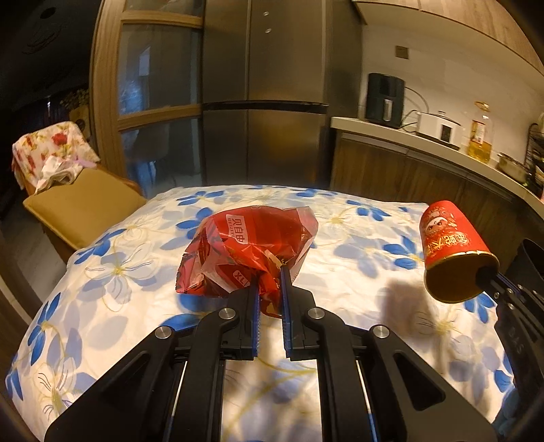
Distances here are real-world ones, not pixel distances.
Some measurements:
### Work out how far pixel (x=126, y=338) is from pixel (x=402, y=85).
about 138.1 centimeters

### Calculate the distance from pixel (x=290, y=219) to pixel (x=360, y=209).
about 32.8 centimeters

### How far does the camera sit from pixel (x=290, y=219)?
about 12.4 centimeters

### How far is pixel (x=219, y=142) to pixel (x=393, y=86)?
about 101.6 centimeters

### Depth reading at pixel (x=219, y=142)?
about 106.4 centimeters

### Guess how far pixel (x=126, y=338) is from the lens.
about 13.4 centimeters

